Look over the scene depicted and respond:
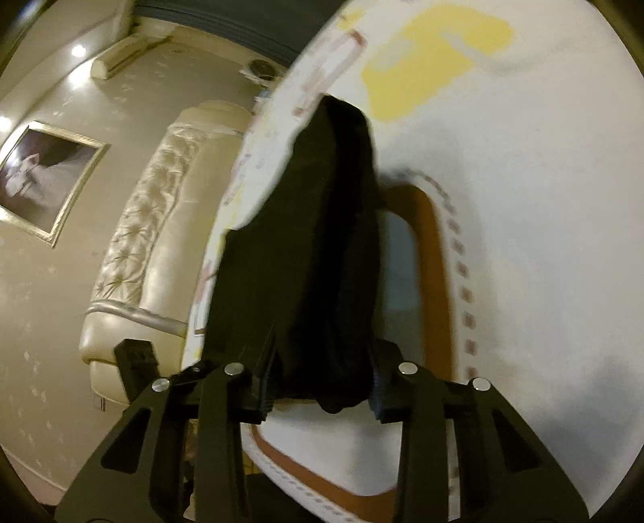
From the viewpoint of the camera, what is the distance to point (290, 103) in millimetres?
615

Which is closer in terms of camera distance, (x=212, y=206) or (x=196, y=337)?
(x=196, y=337)

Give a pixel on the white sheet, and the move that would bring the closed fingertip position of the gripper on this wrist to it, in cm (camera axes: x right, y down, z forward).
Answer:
(523, 201), offset (8.9, -6.3, -4.6)

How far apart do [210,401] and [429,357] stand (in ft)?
0.315

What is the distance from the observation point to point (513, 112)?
9.1cm

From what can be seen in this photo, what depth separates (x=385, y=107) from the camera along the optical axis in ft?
0.663

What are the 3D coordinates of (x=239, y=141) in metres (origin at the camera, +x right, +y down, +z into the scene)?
(-0.554, -0.771, 1.433)

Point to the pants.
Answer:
(314, 241)

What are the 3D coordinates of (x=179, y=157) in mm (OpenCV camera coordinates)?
(-887, -625, 1249)

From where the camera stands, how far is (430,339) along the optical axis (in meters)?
0.108

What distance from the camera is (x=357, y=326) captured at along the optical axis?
0.094 meters

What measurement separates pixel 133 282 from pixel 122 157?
1.098 m

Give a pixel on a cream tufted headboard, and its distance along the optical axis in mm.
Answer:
[132, 241], 976 mm

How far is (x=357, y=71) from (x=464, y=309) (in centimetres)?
35.9

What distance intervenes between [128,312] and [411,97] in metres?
1.181

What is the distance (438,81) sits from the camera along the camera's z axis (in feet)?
0.484

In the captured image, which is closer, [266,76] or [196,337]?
[196,337]

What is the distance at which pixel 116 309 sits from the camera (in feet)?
2.588

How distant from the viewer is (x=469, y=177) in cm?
11.3

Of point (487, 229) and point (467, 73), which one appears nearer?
point (487, 229)
